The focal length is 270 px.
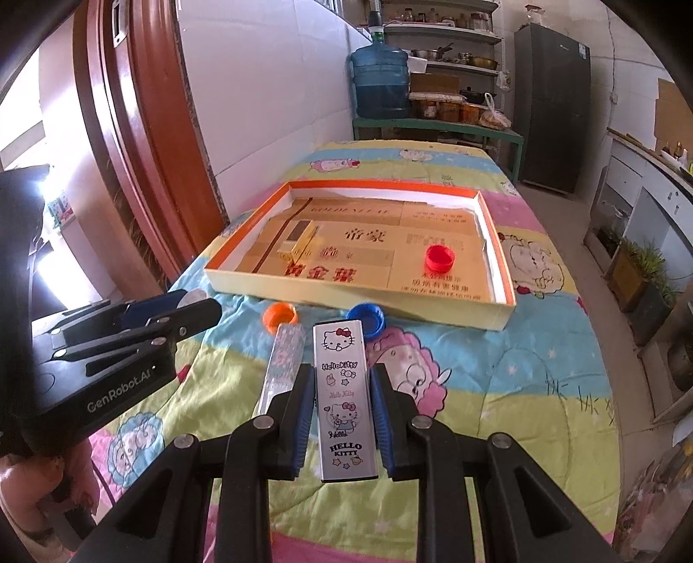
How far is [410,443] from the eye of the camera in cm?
7.3

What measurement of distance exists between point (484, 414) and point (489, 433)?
15mm

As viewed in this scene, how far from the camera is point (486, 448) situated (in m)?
0.07

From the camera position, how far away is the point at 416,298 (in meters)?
0.20

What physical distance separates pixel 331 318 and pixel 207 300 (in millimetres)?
111

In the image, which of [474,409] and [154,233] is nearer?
[474,409]

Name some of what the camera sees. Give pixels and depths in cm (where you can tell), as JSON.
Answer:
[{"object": "orange cap", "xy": [280, 315], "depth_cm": 23.5}, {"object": "cartoon blanket", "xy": [498, 368], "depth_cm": 18.1}, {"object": "blue cap", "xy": [368, 318], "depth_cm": 22.2}, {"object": "red cap", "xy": [439, 256], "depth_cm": 26.4}, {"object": "white Hello Kitty box", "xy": [344, 389], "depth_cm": 11.5}, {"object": "clear sparkly tube", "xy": [283, 364]}]

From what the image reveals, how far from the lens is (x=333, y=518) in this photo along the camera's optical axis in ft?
0.40

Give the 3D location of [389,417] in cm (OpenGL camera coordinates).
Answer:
(1.5, -3.8, -8.2)

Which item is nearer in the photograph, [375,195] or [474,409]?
[474,409]

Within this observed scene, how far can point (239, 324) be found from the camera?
0.779 ft

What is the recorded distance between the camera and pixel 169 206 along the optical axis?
31.1cm

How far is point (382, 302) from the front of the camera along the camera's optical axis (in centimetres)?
21.6

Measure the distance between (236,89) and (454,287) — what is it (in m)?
0.49

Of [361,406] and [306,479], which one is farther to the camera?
[306,479]

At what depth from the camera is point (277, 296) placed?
9.79 inches

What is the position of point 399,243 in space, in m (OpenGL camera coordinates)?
(0.062, 0.067, -0.291)

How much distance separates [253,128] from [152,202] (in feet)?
0.81
